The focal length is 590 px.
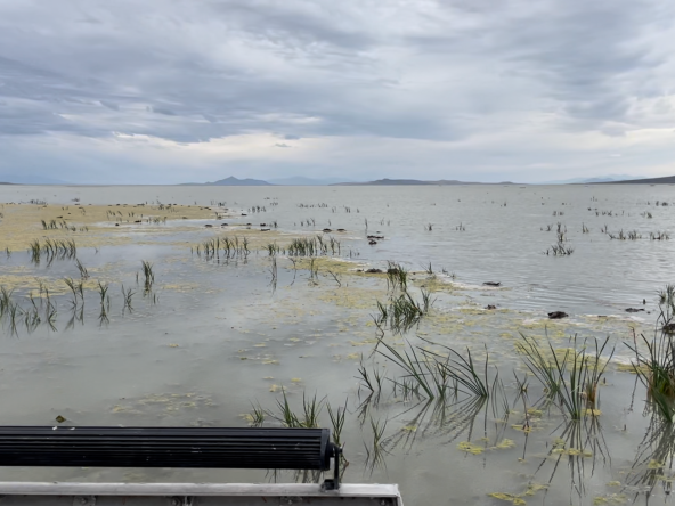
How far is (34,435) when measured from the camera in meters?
2.76

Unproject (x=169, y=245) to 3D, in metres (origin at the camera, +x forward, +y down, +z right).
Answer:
(18.22, -0.23, -5.28)

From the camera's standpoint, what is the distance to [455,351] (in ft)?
22.7

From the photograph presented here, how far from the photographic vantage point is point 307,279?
1236cm

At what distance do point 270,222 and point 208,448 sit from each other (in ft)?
87.3

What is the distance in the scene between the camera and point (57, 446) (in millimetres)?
2736

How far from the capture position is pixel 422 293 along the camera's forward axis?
10251 millimetres

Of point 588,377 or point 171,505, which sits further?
point 588,377

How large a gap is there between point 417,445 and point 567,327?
14.6 feet

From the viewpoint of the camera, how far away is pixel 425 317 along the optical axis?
8.91 meters

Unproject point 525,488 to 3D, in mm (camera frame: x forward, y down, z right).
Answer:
(4127, 1620, 1287)

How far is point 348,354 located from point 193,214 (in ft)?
94.4

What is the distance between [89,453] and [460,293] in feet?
29.1

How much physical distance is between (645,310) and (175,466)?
877 cm

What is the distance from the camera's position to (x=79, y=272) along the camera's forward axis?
1275cm

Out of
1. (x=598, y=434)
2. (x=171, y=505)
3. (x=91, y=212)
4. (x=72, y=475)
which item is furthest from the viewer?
(x=91, y=212)

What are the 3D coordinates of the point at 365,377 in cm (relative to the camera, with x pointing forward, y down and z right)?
(571, 121, 27)

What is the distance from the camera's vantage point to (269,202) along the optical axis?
57907 millimetres

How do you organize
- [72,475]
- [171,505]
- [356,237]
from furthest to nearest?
[356,237], [72,475], [171,505]

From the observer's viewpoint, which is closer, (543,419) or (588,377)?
(543,419)

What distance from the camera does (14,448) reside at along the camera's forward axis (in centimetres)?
273

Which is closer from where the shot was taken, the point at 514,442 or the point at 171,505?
the point at 171,505

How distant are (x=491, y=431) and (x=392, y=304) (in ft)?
13.4
